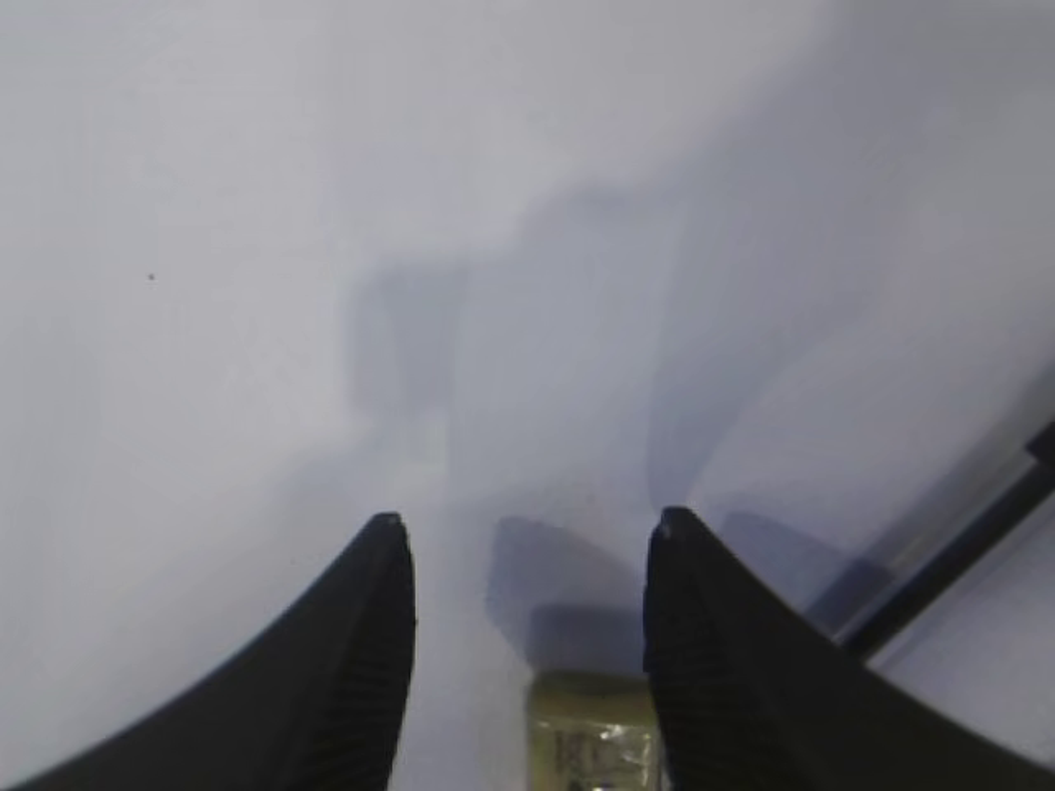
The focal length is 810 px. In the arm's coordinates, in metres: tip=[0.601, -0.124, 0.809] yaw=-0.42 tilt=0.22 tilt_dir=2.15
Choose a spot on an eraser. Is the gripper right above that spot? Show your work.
Eraser: pixel (595, 742)
Where the gripper would land: (540, 481)
Error right in the image ~ 0.012 m
Error up in the image ~ -0.039 m
Image right, in the arm's axes = (cos(yaw), sin(yaw)) = (cos(-0.42), sin(-0.42)) = (0.913, -0.408)
Image up, in the arm's axes = (-sin(yaw), cos(yaw)) = (0.408, 0.913)
Move = error right * image right + error up * image up = 0.012 * (0.913, -0.408) + (-0.039) * (0.408, 0.913) = (-0.005, -0.041) m
New position = tip + move = (0.601, -0.124) + (-0.005, -0.041) = (0.596, -0.165) m
Length of the move = sqrt((-0.005)**2 + (-0.041)**2) = 0.041 m
Lined up (within 0.02 m)? 0.041 >= 0.02, so no
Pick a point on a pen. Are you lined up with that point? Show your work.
Pen: pixel (973, 536)
Where the gripper would land: (540, 481)
Error right in the image ~ 0.068 m
Error up in the image ~ -0.003 m
Image right, in the arm's axes = (cos(yaw), sin(yaw)) = (cos(-0.42), sin(-0.42)) = (0.913, -0.408)
Image up, in the arm's axes = (-sin(yaw), cos(yaw)) = (0.408, 0.913)
Move = error right * image right + error up * image up = 0.068 * (0.913, -0.408) + (-0.003) * (0.408, 0.913) = (0.061, -0.030) m
New position = tip + move = (0.601, -0.124) + (0.061, -0.030) = (0.662, -0.154) m
Length of the move = sqrt(0.061**2 + (-0.030)**2) = 0.068 m
Lined up (within 0.02 m)? 0.068 >= 0.02, so no
